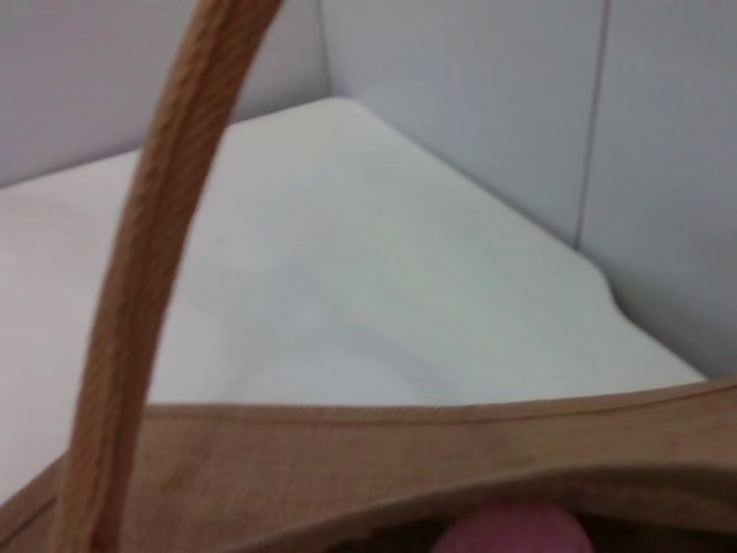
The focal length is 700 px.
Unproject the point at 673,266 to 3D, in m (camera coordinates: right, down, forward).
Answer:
(0.178, -0.007, 0.422)

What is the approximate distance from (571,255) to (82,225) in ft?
1.272

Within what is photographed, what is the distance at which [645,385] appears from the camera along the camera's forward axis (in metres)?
0.388

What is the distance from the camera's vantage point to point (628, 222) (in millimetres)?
441

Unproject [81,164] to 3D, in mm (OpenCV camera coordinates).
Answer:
(-282, -109, 672)

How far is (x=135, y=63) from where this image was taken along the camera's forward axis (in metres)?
0.654

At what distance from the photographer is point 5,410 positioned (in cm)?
40.7

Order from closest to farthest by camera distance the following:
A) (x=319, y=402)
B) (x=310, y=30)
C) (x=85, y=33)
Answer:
(x=319, y=402), (x=85, y=33), (x=310, y=30)

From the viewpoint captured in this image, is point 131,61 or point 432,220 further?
point 131,61

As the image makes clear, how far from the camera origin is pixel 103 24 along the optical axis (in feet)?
2.044

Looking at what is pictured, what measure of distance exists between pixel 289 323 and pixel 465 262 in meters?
0.133

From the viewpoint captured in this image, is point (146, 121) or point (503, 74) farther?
point (146, 121)

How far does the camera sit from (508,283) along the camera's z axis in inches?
18.46

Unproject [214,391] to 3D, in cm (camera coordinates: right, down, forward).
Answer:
(-9.4, 6.6, 40.6)

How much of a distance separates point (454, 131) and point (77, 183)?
1.119ft

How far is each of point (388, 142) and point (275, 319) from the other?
10.50 inches

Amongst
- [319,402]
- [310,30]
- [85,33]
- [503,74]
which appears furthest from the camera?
[310,30]

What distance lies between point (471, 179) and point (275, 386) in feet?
0.888

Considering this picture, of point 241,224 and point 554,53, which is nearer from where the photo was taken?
point 554,53

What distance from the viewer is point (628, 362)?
0.402 metres

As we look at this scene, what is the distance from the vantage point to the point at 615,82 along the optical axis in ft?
1.349

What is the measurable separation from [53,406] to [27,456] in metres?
0.037

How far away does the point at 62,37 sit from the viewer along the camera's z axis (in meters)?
0.611
